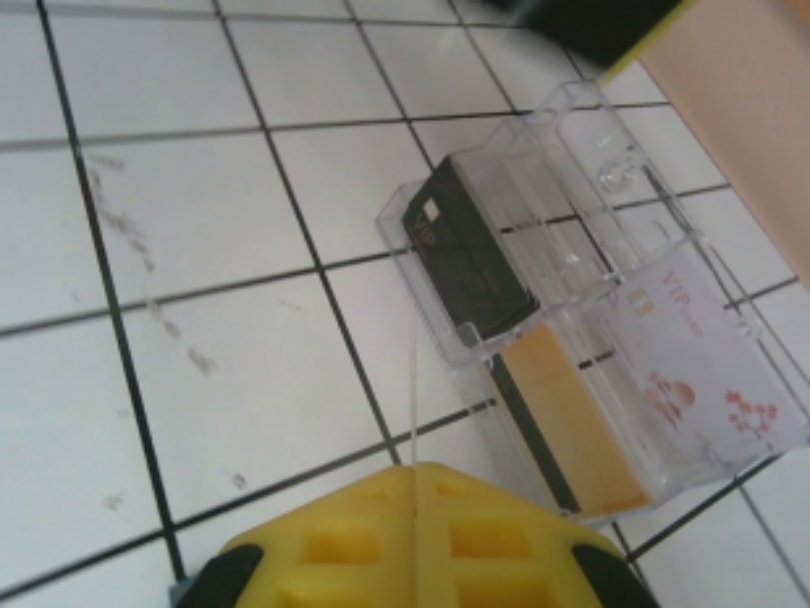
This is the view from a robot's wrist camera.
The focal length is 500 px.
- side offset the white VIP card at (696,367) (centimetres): right 12.8
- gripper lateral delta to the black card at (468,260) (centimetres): right 3.1
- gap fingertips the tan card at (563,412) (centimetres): 15.8
